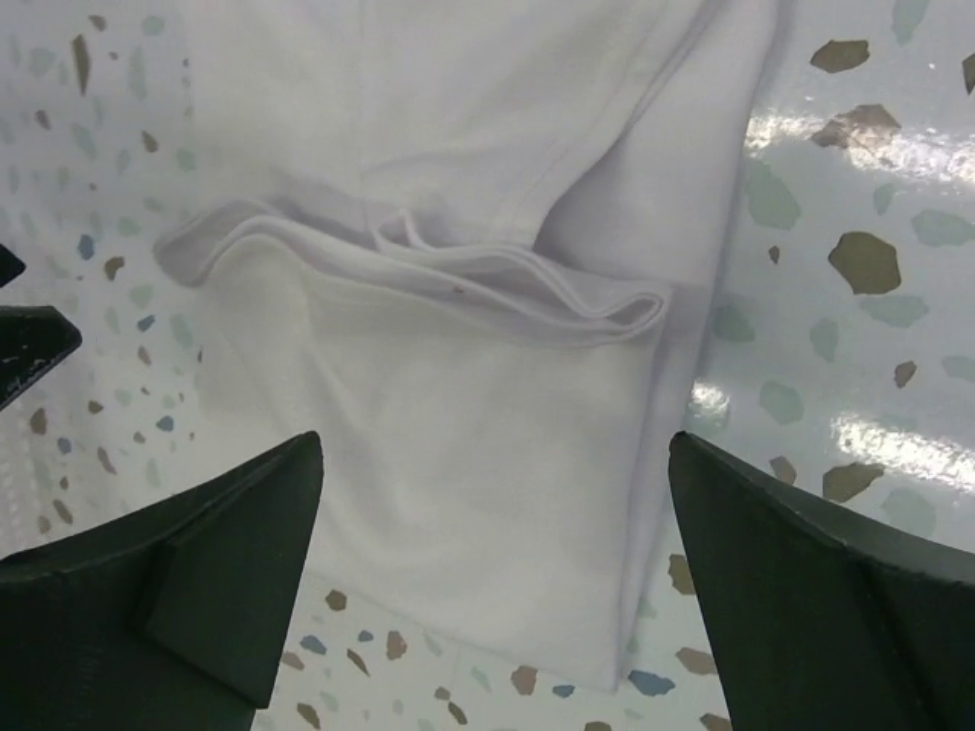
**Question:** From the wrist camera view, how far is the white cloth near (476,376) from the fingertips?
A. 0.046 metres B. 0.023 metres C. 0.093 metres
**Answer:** C.

